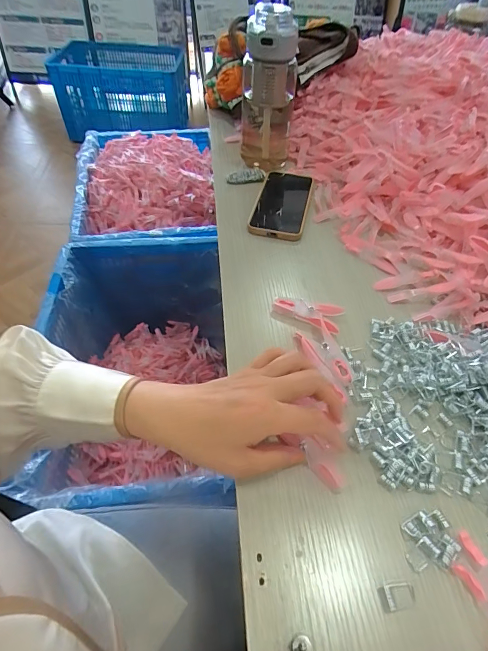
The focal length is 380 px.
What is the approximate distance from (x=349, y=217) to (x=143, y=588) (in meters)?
0.510

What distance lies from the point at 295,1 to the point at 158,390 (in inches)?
98.14

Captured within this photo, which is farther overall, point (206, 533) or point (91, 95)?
point (91, 95)

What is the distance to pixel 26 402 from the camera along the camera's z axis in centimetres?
32.3

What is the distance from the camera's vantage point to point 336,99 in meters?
0.675

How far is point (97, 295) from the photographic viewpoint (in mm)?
1070

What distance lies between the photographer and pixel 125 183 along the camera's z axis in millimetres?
1169

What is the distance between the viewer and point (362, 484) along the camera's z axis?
31.3cm

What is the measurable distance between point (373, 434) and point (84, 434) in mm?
246

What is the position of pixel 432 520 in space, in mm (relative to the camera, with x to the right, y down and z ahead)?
(144, 148, 289)

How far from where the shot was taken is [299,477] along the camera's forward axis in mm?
314

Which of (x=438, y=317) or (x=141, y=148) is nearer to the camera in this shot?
(x=438, y=317)

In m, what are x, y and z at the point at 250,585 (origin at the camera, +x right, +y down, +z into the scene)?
(0.005, 0.180, 0.270)

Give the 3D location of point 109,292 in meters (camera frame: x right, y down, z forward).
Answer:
(-0.369, -0.090, 1.073)

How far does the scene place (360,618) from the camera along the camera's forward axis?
0.258 m

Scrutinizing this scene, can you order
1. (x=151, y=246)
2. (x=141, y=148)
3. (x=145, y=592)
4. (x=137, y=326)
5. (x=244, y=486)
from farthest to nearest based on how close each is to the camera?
(x=141, y=148)
(x=137, y=326)
(x=151, y=246)
(x=145, y=592)
(x=244, y=486)

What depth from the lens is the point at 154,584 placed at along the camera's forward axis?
0.419m

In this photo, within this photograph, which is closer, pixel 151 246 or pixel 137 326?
pixel 151 246

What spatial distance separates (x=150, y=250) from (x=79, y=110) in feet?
5.104

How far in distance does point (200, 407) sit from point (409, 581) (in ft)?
0.630

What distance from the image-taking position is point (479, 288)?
0.423 m

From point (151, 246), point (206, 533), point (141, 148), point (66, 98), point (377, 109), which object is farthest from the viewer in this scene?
point (66, 98)

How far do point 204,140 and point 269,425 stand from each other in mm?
1414
